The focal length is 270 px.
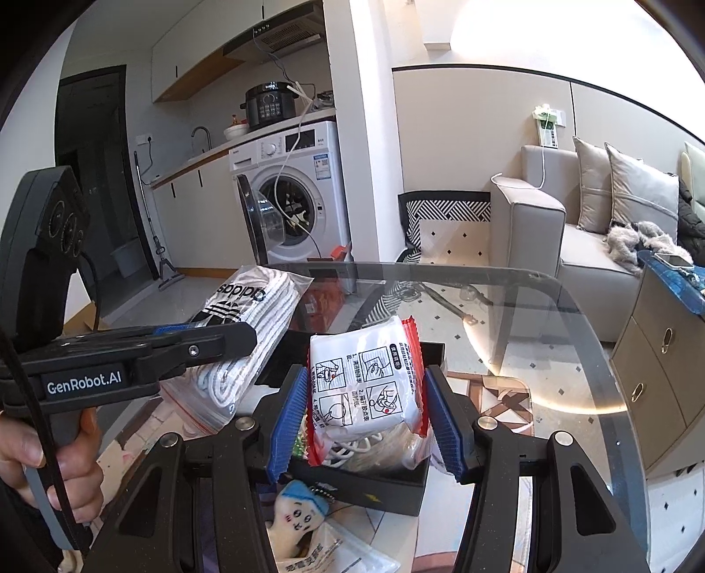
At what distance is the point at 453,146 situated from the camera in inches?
49.40

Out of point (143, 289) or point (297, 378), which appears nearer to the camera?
point (297, 378)

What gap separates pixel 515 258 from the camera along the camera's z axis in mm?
764

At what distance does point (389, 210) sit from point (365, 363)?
4.222 feet

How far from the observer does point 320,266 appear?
58.9 cm

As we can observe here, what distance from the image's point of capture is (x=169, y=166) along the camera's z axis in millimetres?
1661

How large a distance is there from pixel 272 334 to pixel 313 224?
1.11m

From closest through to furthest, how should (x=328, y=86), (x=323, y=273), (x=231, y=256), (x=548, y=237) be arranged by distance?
1. (x=323, y=273)
2. (x=548, y=237)
3. (x=328, y=86)
4. (x=231, y=256)

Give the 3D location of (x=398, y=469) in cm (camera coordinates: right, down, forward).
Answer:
(1.9, 9.5, 13.5)

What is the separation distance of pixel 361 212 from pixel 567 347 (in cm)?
99.1

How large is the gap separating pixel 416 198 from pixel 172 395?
5.115 feet

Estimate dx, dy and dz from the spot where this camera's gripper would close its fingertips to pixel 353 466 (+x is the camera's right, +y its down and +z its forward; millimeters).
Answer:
(-8, 60, 12)

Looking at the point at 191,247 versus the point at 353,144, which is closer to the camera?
the point at 353,144

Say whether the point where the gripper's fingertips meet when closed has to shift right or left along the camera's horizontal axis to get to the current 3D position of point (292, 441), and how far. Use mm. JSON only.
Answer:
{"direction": "left", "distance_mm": 27}

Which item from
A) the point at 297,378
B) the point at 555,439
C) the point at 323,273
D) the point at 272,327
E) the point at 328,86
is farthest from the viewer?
the point at 328,86

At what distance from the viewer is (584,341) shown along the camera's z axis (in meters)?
0.28

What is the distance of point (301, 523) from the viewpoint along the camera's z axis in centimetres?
13.3

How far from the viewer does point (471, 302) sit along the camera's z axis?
16.96 inches

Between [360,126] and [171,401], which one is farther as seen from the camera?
[360,126]

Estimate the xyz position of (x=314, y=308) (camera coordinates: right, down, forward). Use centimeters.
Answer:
(-8.9, 0.5, 46.4)

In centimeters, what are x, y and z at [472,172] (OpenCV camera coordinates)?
(59.6, -74.2, 129.8)

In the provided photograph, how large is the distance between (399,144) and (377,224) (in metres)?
0.62

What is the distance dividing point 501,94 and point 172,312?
7.760 ft

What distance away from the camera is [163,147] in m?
1.54

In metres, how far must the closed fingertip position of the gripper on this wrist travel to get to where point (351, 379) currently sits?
0.02

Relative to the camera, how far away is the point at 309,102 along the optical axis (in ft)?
3.48

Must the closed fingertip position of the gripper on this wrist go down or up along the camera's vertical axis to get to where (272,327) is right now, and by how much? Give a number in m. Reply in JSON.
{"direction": "up", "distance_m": 0.023}
